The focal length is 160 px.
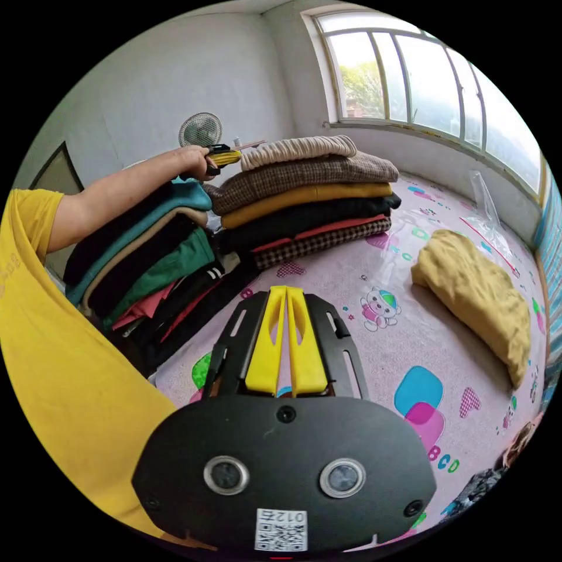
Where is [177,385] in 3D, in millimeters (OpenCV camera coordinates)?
(-328, 313, 401)

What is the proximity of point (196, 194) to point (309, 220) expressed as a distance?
366 mm

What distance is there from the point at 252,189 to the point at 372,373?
626 mm

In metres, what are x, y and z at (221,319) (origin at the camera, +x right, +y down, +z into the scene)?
(-0.203, 0.113, 0.534)

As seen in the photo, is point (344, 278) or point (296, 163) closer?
point (296, 163)

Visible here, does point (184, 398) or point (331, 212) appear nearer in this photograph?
point (184, 398)

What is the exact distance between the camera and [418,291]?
473 mm

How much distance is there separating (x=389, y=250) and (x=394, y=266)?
0.324 feet

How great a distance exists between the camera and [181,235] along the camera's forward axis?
42.0 cm

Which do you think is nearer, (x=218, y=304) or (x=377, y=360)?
(x=377, y=360)

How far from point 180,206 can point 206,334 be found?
0.401 metres

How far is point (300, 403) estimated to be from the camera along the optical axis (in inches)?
1.87

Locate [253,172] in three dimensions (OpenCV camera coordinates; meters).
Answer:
(-0.082, -0.338, 0.416)

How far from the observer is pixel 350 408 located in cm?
4.4

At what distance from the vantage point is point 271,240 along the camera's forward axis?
0.560 m

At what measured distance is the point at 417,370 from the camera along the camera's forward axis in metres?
0.328

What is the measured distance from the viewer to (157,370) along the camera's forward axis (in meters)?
0.436

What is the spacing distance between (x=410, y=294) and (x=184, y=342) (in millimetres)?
811

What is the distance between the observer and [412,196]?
90.4 cm

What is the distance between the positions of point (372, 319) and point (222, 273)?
1.752 ft

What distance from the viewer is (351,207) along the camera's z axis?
0.509 meters
